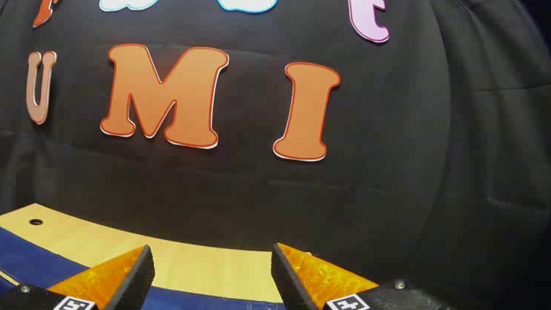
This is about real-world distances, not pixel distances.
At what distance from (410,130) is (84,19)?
1.181 m

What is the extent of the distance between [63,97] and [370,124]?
993 millimetres

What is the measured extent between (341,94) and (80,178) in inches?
35.26

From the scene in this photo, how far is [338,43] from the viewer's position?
62.3 cm

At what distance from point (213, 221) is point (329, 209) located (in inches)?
15.05

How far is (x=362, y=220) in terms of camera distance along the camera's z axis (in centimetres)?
79.7

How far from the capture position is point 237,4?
0.549 metres

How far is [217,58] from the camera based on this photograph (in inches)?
22.62

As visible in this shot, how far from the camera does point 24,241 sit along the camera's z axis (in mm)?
356

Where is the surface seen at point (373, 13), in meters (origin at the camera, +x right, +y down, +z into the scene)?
(0.371, -0.508, 0.617)

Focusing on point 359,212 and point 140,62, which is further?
point 359,212

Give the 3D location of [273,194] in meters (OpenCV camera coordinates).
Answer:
(-0.002, 0.136, 0.717)

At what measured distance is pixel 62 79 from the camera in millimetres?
503

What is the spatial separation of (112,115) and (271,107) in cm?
46.5

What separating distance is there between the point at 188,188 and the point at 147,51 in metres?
0.477

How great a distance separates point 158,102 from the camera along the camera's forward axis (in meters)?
0.575

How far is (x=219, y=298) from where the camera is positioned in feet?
1.487

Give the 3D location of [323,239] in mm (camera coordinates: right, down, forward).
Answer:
(190, 341, 810)

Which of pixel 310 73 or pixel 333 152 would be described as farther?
pixel 333 152

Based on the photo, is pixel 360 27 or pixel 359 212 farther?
pixel 359 212

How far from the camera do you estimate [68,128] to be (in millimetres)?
550
